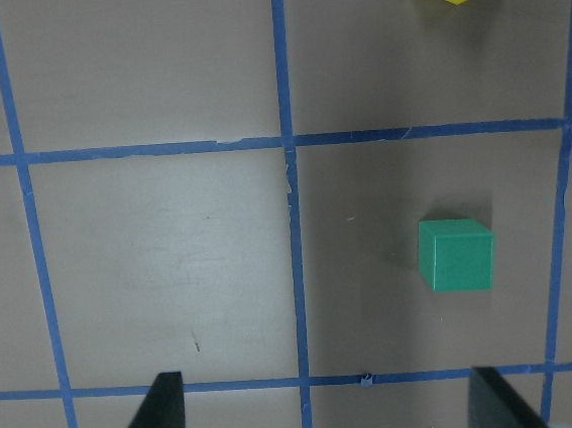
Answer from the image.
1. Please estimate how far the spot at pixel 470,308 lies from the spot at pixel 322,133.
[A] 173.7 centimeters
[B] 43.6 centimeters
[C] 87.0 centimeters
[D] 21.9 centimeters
D
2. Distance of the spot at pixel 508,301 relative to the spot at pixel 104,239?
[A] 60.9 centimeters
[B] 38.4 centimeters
B
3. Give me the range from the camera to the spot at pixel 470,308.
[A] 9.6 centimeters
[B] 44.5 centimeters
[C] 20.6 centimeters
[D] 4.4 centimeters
B
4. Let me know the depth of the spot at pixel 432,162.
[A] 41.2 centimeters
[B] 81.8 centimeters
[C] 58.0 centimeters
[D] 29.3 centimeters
A
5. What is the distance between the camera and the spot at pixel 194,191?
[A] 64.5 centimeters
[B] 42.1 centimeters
B
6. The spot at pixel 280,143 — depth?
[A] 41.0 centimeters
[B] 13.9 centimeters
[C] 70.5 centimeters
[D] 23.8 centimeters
A
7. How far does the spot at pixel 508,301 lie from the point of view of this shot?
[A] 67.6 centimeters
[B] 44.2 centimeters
B
